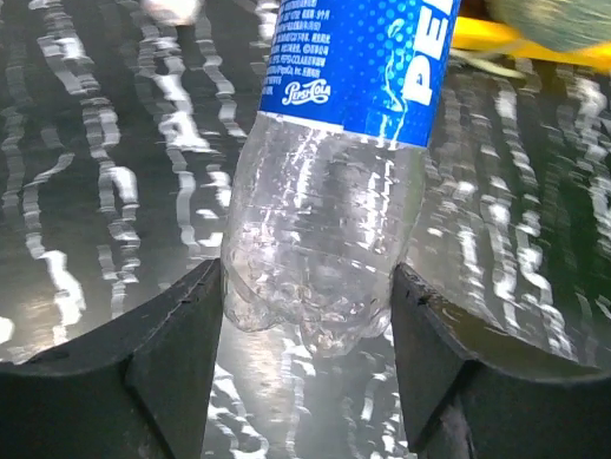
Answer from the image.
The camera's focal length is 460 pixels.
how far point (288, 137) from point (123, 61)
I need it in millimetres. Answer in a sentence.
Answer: As the crow flies, point (288, 137) to point (123, 61) is 266 mm.
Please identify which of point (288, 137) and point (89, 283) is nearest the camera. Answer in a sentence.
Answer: Of point (89, 283) and point (288, 137), the one nearer the lens is point (288, 137).
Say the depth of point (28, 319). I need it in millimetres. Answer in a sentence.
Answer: The picture puts point (28, 319) at a depth of 313 mm.
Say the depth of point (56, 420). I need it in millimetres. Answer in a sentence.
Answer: The distance between the lens and point (56, 420) is 53 mm.
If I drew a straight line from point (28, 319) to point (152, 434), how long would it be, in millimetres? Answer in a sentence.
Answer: Between point (28, 319) and point (152, 434), the distance is 281 mm.
